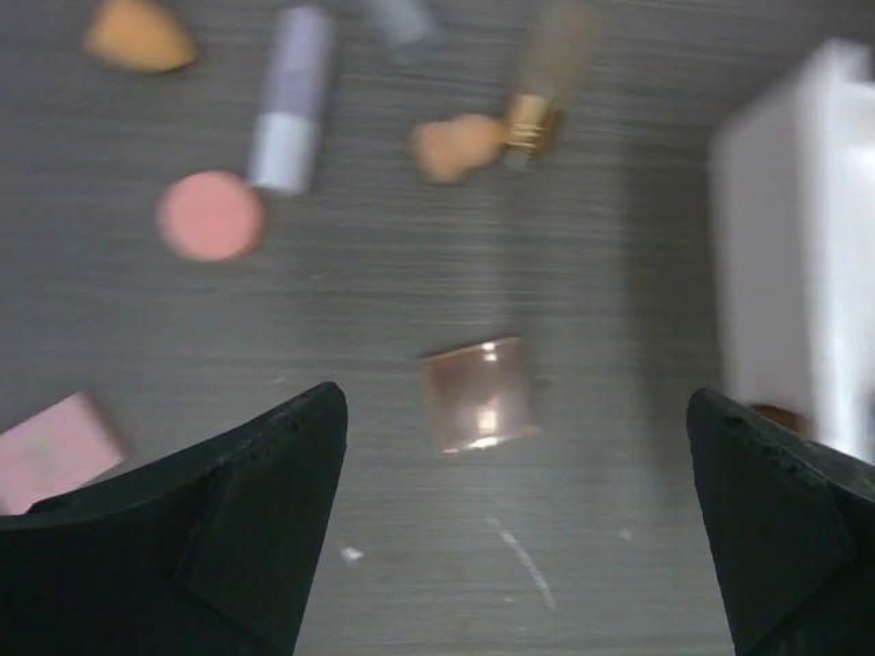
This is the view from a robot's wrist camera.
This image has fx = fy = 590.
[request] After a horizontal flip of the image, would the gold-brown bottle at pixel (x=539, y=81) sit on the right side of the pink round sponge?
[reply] no
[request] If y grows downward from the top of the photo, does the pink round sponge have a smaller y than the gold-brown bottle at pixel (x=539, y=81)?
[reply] no
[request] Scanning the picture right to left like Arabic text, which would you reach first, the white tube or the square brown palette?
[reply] the square brown palette
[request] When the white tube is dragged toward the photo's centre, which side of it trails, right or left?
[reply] left
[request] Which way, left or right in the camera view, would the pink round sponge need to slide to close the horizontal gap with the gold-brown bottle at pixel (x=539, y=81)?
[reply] right
